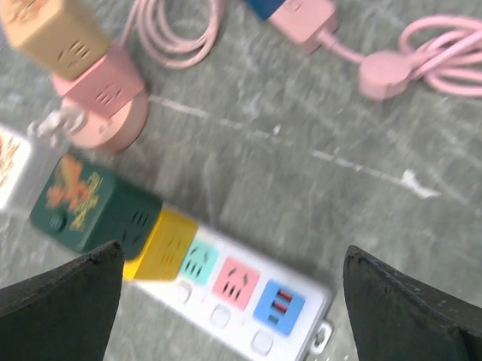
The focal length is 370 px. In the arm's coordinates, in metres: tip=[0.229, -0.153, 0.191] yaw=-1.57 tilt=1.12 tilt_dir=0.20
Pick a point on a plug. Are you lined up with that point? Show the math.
Plug: at (50, 27)
Going straight down, the gripper lands at: (322, 266)
Error right in the picture ≈ -0.173 m
Error up in the picture ≈ 0.175 m
Picture right, in the arm's axes = (cos(yaw), sin(yaw)) = (cos(-1.57), sin(-1.57)) = (0.001, -1.000)
Picture up, in the arm's axes = (-sin(yaw), cos(yaw)) = (1.000, 0.001)
Move = error right * picture right + error up * picture up = -0.173 * (0.001, -1.000) + 0.175 * (1.000, 0.001) = (0.175, 0.173) m
Goal = tip + move = (0.229, -0.153) + (0.175, 0.173) = (0.404, 0.020) m
Distance to move = sqrt(0.175^2 + 0.173^2) = 0.246 m
Lined up (within 0.02 m)? 0.246 >= 0.02, so no
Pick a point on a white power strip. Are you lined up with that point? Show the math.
White power strip: at (258, 305)
Going straight down, the gripper lands at: (322, 266)
Error right in the picture ≈ -0.046 m
Error up in the picture ≈ -0.033 m
Picture right, in the arm's axes = (cos(yaw), sin(yaw)) = (cos(-1.57), sin(-1.57)) = (0.001, -1.000)
Picture up, in the arm's axes = (-sin(yaw), cos(yaw)) = (1.000, 0.001)
Move = error right * picture right + error up * picture up = -0.046 * (0.001, -1.000) + (-0.033) * (1.000, 0.001) = (-0.033, 0.046) m
Goal = tip + move = (0.229, -0.153) + (-0.033, 0.046) = (0.196, -0.107) m
Distance to move = sqrt((-0.033)^2 + 0.046^2) = 0.057 m
Lined up (within 0.02 m)? 0.057 >= 0.02, so no
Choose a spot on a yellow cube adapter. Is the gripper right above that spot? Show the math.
Yellow cube adapter: at (157, 264)
Going straight down, the gripper lands at: (322, 266)
Error right in the picture ≈ -0.119 m
Error up in the picture ≈ -0.001 m
Picture right, in the arm's axes = (cos(yaw), sin(yaw)) = (cos(-1.57), sin(-1.57)) = (0.001, -1.000)
Picture up, in the arm's axes = (-sin(yaw), cos(yaw)) = (1.000, 0.001)
Move = error right * picture right + error up * picture up = -0.119 * (0.001, -1.000) + (-0.001) * (1.000, 0.001) = (-0.001, 0.119) m
Goal = tip + move = (0.229, -0.153) + (-0.001, 0.119) = (0.228, -0.034) m
Distance to move = sqrt((-0.001)^2 + 0.119^2) = 0.119 m
Lined up (within 0.02 m)? 0.119 >= 0.02, so no
